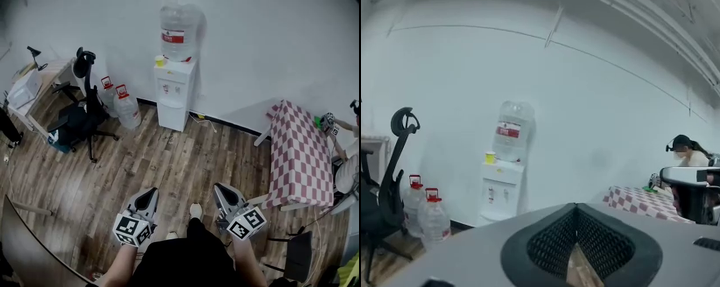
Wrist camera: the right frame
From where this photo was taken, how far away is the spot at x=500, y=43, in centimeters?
120.7 centimeters

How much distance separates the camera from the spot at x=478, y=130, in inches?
48.2 inches

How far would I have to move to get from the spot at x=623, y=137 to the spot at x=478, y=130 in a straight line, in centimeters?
149.9 centimeters

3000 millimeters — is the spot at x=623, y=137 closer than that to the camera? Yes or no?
yes

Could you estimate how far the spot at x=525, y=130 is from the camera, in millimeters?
1047 millimeters

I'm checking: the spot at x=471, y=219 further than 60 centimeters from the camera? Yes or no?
yes

